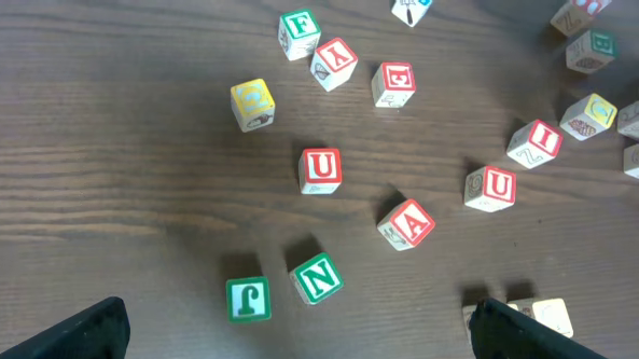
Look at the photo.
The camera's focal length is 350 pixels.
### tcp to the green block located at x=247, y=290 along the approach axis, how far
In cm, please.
12.6 cm

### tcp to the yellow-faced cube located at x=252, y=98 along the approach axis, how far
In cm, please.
23.1 cm

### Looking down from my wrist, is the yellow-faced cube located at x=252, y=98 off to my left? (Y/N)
Y

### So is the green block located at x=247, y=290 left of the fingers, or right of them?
left

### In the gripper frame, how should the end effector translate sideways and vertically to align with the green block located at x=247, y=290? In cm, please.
left: 3.5 cm, then down: 10.1 cm

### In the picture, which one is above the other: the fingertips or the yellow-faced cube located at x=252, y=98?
the yellow-faced cube located at x=252, y=98

